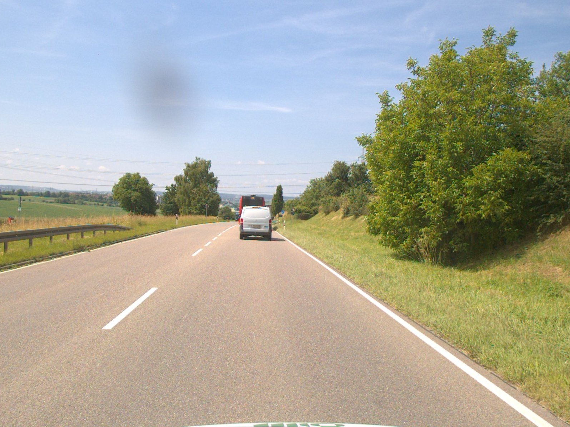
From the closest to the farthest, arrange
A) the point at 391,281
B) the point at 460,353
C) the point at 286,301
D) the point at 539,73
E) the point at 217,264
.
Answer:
1. the point at 460,353
2. the point at 286,301
3. the point at 391,281
4. the point at 217,264
5. the point at 539,73

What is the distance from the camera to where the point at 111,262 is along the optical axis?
656 inches

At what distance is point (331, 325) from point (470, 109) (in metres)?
12.2

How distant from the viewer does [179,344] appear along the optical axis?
6.55 meters

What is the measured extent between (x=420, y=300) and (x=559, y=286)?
4.62m

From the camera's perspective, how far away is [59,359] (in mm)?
5825

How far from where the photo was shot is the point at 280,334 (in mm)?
7267

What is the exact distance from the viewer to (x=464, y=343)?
22.0ft

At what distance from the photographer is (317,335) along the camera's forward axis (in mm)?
7235

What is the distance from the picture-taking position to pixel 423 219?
64.5 feet

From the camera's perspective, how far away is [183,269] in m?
15.0

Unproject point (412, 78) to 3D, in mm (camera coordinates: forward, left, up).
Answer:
(18940, -4151, 4203)

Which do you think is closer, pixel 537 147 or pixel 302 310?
pixel 302 310

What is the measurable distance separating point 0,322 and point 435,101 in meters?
15.5

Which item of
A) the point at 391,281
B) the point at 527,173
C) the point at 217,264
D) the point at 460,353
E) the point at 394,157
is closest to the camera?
the point at 460,353

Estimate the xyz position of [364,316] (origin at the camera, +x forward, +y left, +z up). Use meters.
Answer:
(8.60, -1.18, -1.47)

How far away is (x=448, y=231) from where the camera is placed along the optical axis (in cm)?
2108

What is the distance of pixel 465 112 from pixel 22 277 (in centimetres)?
1391

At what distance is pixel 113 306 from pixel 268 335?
3091 mm

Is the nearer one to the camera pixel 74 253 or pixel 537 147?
pixel 537 147

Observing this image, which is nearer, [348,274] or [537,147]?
[348,274]

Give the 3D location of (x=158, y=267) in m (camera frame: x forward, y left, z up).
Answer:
(15.37, 3.41, -1.38)

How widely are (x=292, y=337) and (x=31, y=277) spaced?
8316 millimetres
